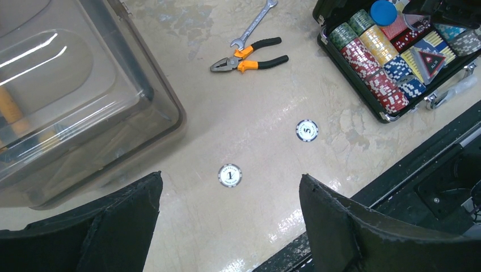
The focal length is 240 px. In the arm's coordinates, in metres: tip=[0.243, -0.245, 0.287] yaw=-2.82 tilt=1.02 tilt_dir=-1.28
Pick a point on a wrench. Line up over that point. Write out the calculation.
Wrench: at (239, 42)
Spot straight below the gripper: (230, 181)
Gap right in the picture: about 0.014 m
Gap up in the picture: about 0.253 m
Picture right, in the arm's axes = (cos(yaw), sin(yaw)) = (cos(-2.82), sin(-2.82)) = (-0.949, -0.316)
Picture up, in the arm's axes = (-sin(yaw), cos(yaw)) = (0.316, -0.949)
Move = gap right * picture right + gap up * picture up = 0.014 * (-0.949, -0.316) + 0.253 * (0.316, -0.949) = (0.067, -0.245) m
New position = tip + move = (0.243, -0.245) + (0.067, -0.245) = (0.310, -0.490) m
Length of the move = sqrt(0.067^2 + (-0.245)^2) = 0.254 m
Lined up before moving (within 0.02 m)? 0.254 >= 0.02, so no
